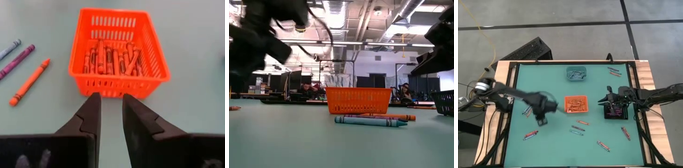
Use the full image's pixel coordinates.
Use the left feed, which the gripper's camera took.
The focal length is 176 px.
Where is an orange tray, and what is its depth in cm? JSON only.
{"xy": [118, 13], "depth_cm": 28.7}
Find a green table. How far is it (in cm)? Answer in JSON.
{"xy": [191, 115], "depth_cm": 22.5}
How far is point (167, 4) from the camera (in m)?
0.431
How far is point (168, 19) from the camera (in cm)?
38.4
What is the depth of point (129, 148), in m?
0.085
